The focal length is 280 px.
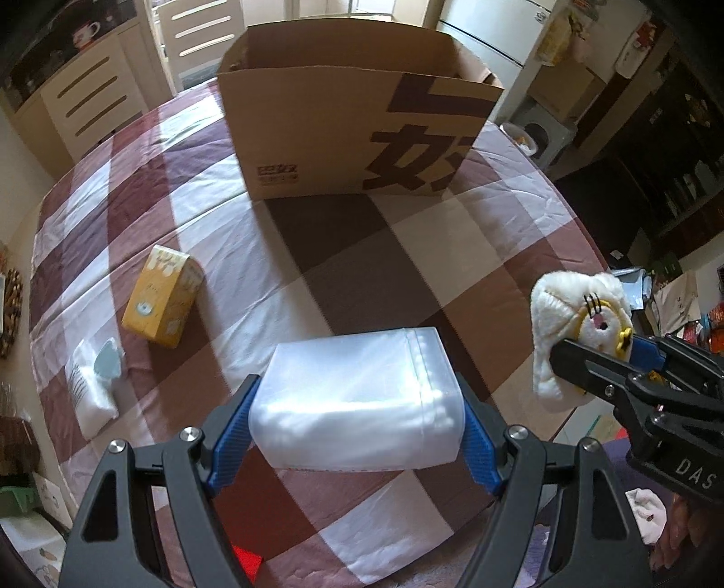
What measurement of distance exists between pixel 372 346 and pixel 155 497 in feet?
0.929

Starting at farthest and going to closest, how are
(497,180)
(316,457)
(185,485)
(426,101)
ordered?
(497,180) → (426,101) → (316,457) → (185,485)

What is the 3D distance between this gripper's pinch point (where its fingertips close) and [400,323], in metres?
0.133

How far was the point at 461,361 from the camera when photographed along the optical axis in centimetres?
25.1

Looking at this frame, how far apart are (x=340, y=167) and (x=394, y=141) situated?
0.059 metres

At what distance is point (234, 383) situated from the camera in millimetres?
224

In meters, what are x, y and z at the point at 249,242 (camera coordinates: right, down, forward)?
(-0.108, -0.061, 0.265)

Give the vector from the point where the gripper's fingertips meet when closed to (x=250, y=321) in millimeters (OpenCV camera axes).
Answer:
(-95, -17, 111)

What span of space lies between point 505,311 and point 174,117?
57.5 centimetres

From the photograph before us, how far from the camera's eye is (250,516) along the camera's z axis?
0.609 feet

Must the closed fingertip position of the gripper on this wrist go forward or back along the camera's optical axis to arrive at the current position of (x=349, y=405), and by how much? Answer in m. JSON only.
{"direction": "back", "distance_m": 0.043}

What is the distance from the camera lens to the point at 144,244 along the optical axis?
252mm

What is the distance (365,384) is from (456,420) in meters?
0.034

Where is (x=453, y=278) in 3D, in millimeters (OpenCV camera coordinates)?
(102, -24, 276)

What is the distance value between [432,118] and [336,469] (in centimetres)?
24.2

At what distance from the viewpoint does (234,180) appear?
0.287 metres

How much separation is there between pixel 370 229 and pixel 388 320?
9.8 cm

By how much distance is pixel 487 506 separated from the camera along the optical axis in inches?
8.08

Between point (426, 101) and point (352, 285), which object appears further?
point (352, 285)

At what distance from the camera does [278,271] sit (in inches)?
10.19

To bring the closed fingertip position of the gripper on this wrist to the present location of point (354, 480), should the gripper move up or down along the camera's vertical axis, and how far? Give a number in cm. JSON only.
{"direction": "down", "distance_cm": 12.1}

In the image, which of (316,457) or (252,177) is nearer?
(316,457)

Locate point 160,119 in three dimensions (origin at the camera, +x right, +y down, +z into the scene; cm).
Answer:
(-34.5, -32.5, 32.1)

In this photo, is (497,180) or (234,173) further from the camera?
(497,180)

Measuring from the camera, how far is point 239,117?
16.9 cm

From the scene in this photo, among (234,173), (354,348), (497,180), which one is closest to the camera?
(354,348)

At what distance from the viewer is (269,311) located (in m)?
0.247
